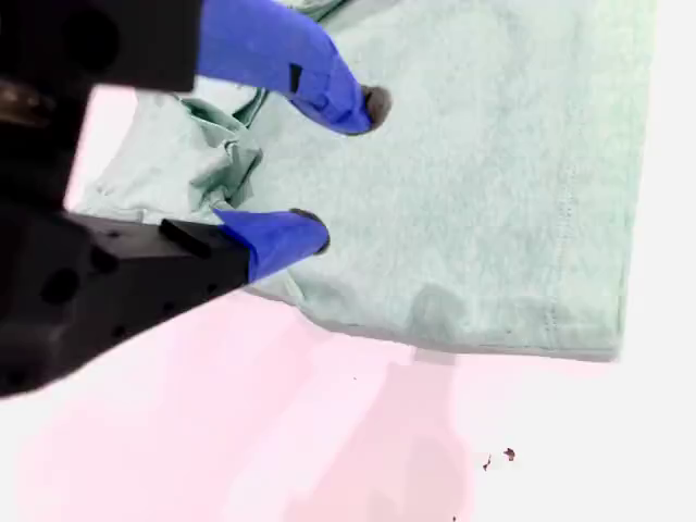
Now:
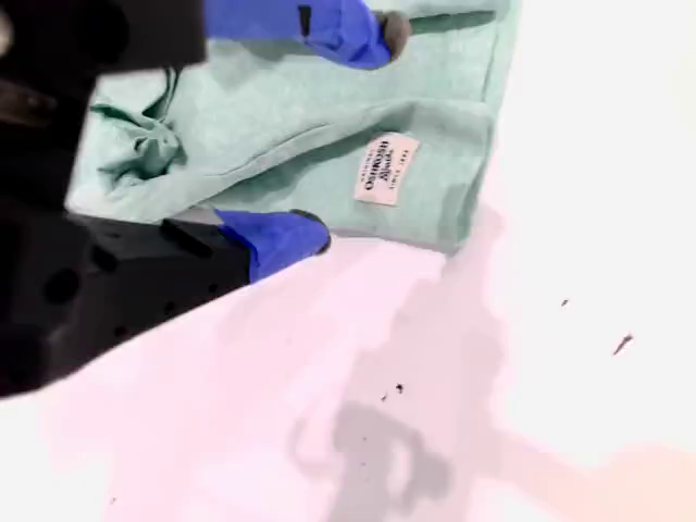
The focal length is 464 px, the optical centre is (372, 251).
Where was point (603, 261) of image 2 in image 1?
out of view
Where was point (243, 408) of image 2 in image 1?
[270, 471]
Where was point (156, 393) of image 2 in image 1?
[159, 440]
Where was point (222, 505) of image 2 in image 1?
out of view
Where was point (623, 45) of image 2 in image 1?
out of view
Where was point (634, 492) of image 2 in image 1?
out of view
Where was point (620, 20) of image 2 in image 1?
out of view
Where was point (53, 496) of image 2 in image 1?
out of view
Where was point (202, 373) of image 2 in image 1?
[230, 419]
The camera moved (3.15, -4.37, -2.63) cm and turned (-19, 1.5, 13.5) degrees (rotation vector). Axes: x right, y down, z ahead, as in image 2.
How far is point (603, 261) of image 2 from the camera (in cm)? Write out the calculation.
In image 1: out of view, so can't triangulate
Estimated depth ≈ 13.1 cm
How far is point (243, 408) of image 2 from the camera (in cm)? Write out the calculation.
In image 1: (270, 471)
Lens distortion: too large to triangulate
Estimated depth ≈ 20.9 cm
